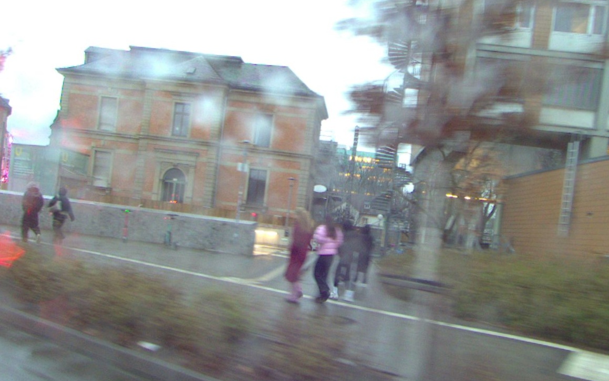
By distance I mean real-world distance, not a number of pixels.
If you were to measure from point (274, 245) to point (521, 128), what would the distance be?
27575 millimetres

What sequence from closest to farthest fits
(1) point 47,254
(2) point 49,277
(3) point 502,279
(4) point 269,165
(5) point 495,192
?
1. (2) point 49,277
2. (1) point 47,254
3. (3) point 502,279
4. (5) point 495,192
5. (4) point 269,165

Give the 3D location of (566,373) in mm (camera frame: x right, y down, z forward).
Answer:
(3361, 2257, 6409)

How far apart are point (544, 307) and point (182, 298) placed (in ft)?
20.7

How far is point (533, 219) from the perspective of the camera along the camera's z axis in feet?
78.9

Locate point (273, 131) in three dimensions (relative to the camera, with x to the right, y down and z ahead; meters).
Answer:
(-2.31, -4.23, 39.75)

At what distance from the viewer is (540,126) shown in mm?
4733

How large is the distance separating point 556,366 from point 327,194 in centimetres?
5248

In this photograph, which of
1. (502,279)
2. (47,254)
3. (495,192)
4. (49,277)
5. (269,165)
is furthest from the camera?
(269,165)

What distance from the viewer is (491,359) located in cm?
675

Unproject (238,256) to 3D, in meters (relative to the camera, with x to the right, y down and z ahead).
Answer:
(-2.50, 2.44, 19.64)

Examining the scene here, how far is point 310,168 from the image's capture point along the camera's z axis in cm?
3975

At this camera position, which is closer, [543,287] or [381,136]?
[381,136]

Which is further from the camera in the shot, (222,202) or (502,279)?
(222,202)

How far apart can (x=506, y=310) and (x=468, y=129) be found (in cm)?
624

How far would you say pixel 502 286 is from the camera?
1020 centimetres

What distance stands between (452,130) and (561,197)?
786 inches

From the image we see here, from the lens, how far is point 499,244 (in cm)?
2510

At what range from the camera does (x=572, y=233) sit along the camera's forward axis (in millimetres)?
20370

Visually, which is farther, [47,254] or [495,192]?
[495,192]

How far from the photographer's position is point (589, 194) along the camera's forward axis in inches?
772

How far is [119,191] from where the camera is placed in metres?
40.6

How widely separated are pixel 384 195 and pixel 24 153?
73.8ft
